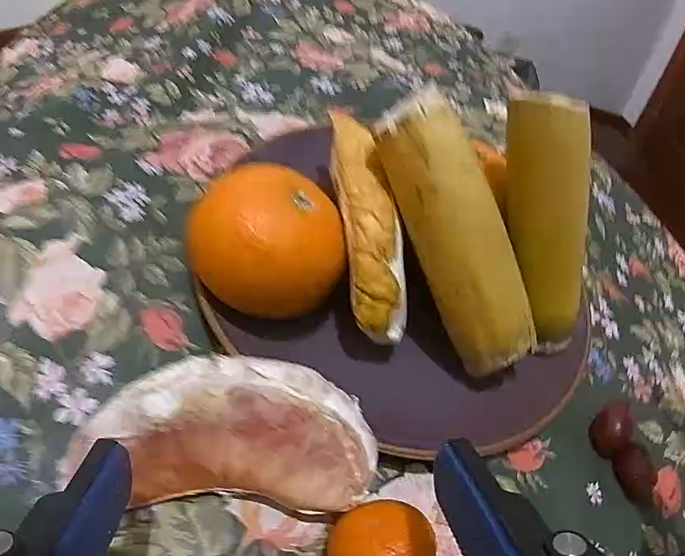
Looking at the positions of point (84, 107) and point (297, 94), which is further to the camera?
point (297, 94)

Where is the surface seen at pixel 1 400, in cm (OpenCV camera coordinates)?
(-12.3, 4.3, 14.0)

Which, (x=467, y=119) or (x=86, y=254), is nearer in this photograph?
(x=86, y=254)

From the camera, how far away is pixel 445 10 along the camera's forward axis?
1447 millimetres

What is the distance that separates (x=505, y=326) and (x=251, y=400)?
9.9cm

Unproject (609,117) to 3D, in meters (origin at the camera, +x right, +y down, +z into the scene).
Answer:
(1.312, -0.796, 2.008)

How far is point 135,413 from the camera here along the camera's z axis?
0.426 feet

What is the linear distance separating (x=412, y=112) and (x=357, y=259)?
0.188 feet

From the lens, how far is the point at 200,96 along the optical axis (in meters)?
0.347

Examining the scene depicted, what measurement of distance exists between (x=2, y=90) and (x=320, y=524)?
0.463m

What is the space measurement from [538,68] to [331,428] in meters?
1.996

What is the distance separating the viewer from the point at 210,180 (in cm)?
24.9

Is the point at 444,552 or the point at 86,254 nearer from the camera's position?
the point at 444,552

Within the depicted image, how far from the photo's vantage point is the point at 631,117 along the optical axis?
1.950 metres

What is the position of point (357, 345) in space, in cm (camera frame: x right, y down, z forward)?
(0.6, 2.8, 19.8)

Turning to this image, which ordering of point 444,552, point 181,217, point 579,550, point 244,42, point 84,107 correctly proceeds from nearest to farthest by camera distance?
point 579,550, point 444,552, point 181,217, point 84,107, point 244,42

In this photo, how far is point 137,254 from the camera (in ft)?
0.640

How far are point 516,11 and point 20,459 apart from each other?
6.169 ft

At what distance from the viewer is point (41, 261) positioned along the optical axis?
0.585 feet

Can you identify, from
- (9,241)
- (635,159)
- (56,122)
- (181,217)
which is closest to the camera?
(9,241)

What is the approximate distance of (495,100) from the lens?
0.415 metres

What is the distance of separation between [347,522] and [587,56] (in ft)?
7.063

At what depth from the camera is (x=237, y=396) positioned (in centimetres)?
13.7
